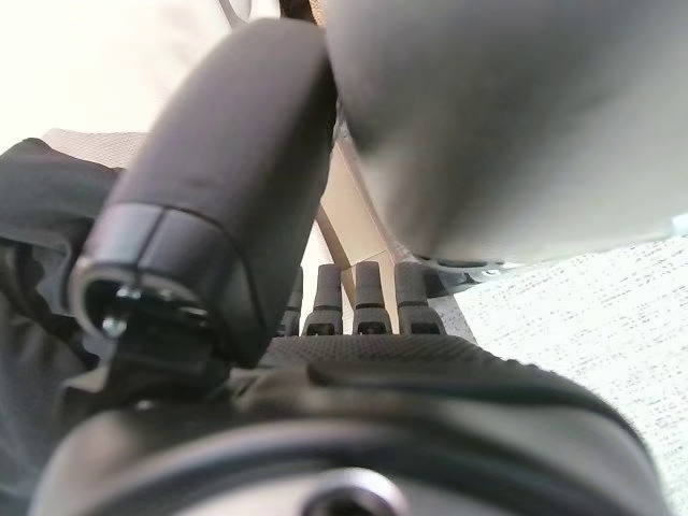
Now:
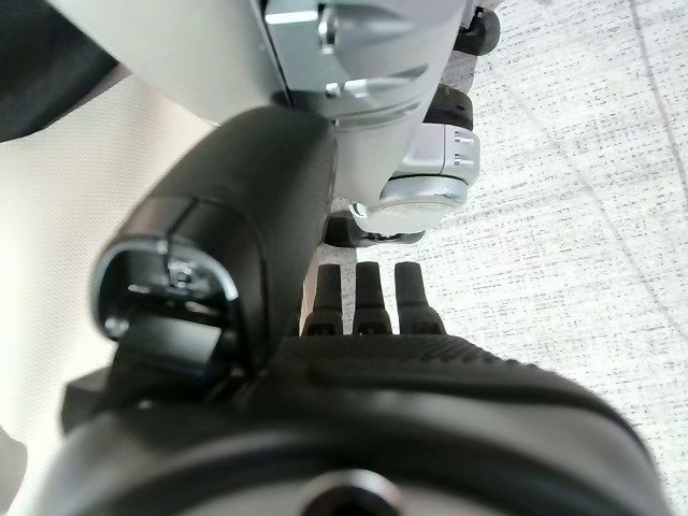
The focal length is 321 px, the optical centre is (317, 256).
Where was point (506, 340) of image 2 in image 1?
[660, 347]
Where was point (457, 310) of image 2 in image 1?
[592, 329]
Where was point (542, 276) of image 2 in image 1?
[672, 269]
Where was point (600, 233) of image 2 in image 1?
out of view
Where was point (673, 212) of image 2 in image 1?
out of view
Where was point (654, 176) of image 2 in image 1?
out of view
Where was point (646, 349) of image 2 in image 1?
out of view
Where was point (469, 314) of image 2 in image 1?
[607, 331]
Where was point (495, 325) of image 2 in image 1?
[640, 334]
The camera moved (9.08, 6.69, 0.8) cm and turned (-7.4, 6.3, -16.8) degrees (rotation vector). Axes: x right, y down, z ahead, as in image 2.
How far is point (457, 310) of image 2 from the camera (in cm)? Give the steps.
Match in image 1: (592, 329)
Lens distortion: small
Corrected for the turn = (592, 329) rotated by (7.4, -6.3, 16.8) degrees = (506, 346)
Disparity in x = 506 − 457 = 49 px
Pixels from centre = 506 − 317 = 189 px
Depth = (focal length × move right − pixels from centre × move ahead) ÷ disparity = (321 × 9.08 − 189 × 0.8) ÷ 49 = (2914.68 − 151.2) ÷ 49 = 2763.48 ÷ 49 = 56.4 cm
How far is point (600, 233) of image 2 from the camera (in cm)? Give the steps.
Match in image 1: out of view, so can't triangulate
Estimated depth ≈ 51.4 cm
